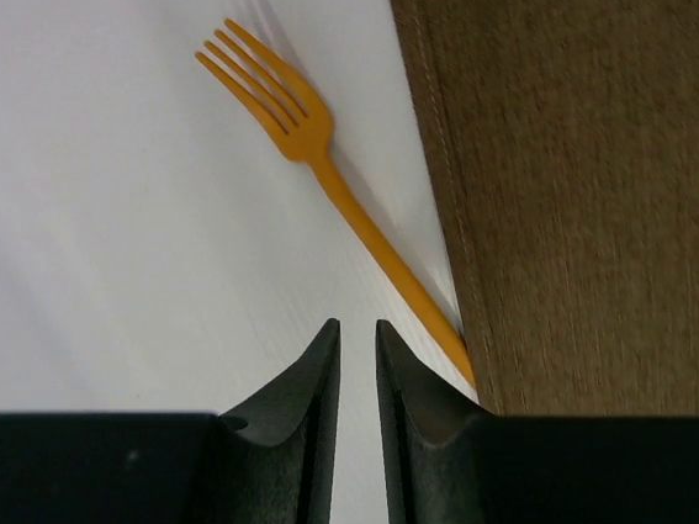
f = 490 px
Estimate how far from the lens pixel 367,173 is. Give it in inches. 6.6 inches
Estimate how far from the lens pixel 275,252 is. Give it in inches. 7.6 inches
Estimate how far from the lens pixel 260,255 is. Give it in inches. 7.7 inches
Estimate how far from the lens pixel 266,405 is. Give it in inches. 3.3 inches
